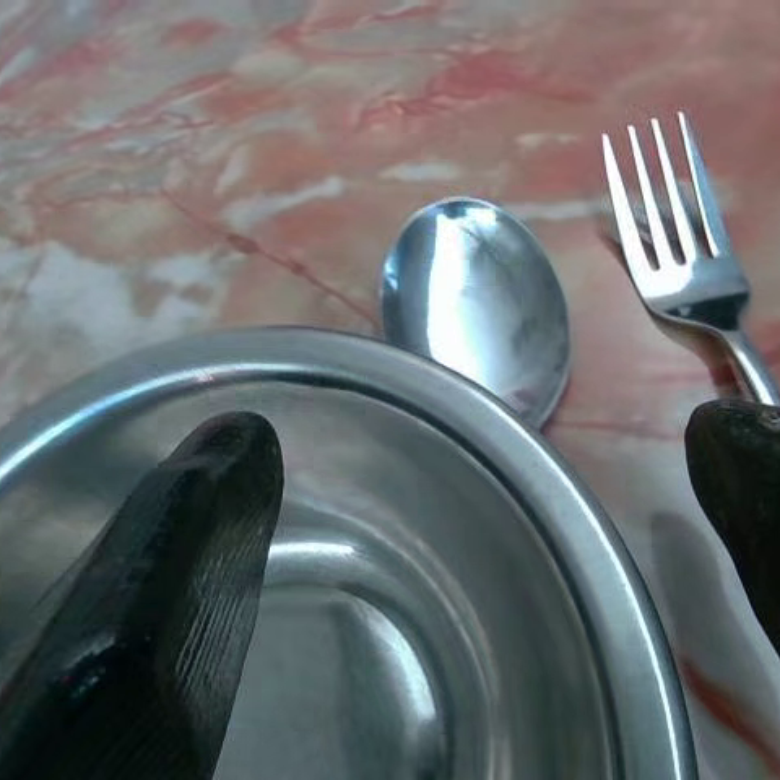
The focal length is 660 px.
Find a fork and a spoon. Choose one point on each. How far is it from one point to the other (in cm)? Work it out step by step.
Fork: at (697, 291), depth ~ 14.5 cm
Spoon: at (473, 299), depth ~ 13.6 cm
Gap across the image ~ 5.0 cm
Depth gap = 14.5 - 13.6 = 0.9 cm
Distance = sqrt(gap across the image**2 + depth gap**2) = sqrt(5.0**2 + 0.9**2) = 5.1 cm
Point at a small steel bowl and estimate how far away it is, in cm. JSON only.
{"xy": [459, 624], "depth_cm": 11.4}
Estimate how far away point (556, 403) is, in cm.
13.8
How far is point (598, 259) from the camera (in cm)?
15.8
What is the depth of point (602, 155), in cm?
17.7
